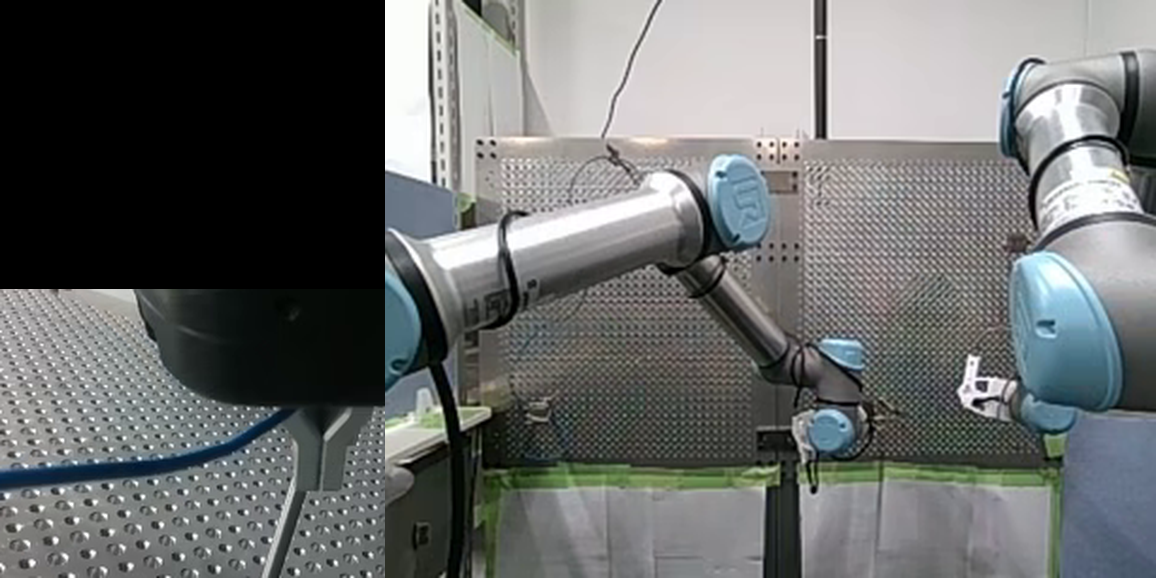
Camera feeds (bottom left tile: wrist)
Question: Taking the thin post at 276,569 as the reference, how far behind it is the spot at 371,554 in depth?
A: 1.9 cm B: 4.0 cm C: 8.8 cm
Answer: C: 8.8 cm

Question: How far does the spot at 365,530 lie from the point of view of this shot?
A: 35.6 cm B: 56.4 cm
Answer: A: 35.6 cm

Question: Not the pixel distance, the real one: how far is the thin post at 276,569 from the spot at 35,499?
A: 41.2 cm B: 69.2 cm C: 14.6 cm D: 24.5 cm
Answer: C: 14.6 cm

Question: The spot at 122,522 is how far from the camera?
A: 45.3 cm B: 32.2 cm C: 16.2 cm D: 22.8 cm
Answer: B: 32.2 cm

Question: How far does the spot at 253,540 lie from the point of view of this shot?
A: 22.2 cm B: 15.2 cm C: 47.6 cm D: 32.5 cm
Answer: D: 32.5 cm

